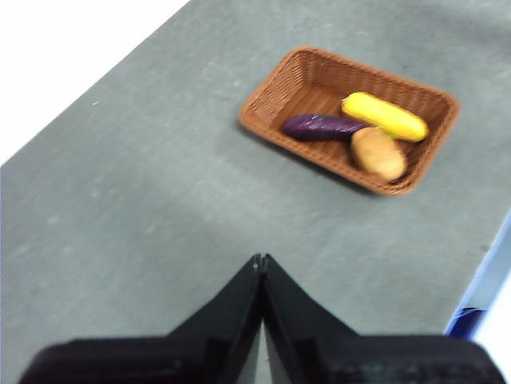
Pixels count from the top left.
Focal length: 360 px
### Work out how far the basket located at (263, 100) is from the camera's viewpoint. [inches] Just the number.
24.1

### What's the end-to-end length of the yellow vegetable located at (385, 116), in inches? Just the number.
5.4

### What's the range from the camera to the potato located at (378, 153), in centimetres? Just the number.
51.2

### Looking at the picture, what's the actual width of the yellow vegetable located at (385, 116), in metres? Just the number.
0.045

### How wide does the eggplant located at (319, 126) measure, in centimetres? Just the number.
4.0

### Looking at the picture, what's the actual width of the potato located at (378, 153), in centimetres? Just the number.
9.4

